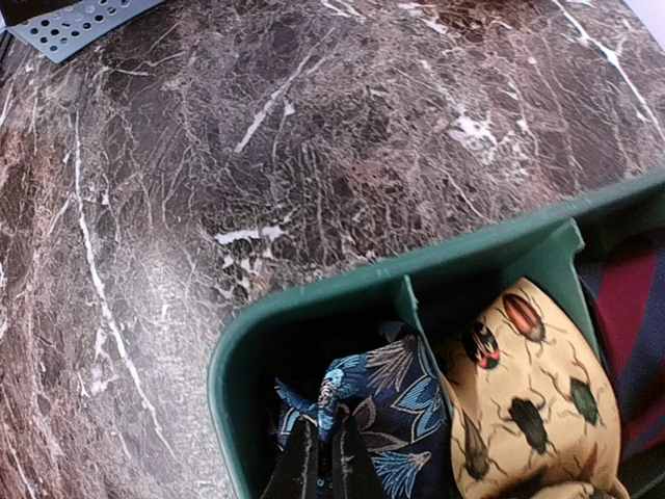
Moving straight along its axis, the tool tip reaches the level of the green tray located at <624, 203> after 3.2 cm.
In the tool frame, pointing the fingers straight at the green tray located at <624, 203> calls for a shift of 10.9 cm to the right and 6.1 cm up.
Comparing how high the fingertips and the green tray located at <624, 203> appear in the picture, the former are lower.
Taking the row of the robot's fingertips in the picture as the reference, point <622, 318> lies above it.
